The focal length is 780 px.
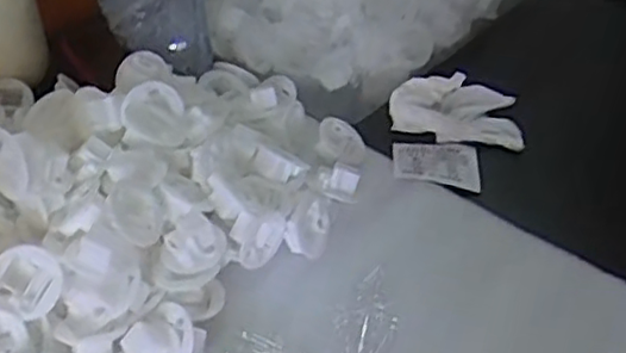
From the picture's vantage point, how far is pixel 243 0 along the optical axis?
587mm

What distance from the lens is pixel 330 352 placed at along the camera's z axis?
14.50 inches

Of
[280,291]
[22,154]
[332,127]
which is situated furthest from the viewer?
[332,127]

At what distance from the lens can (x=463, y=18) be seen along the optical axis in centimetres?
55.5

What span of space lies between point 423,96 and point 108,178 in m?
0.219

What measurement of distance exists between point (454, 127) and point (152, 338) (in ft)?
0.803

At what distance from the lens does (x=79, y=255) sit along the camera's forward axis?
1.156 feet

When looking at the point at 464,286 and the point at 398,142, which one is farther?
the point at 398,142

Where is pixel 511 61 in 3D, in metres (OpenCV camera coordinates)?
(0.136, -0.079, 0.537)

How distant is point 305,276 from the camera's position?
0.407 m

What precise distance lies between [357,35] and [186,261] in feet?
0.776

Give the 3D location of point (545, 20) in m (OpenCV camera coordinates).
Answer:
(0.171, -0.114, 0.578)

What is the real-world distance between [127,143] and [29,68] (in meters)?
0.176

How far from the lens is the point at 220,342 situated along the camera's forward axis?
0.372 meters

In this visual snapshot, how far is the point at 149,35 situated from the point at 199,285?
0.197m

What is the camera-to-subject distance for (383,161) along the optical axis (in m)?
0.479

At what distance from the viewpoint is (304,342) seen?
1.226 ft

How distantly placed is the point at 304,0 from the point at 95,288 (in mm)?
283

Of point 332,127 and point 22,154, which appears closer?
point 22,154

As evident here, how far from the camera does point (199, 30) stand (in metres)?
0.500

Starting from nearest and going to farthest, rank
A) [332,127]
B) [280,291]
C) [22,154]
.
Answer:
1. [22,154]
2. [280,291]
3. [332,127]

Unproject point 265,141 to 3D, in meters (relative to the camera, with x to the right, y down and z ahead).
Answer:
(-0.028, -0.021, 0.457)

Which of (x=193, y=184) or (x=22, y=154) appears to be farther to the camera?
(x=193, y=184)
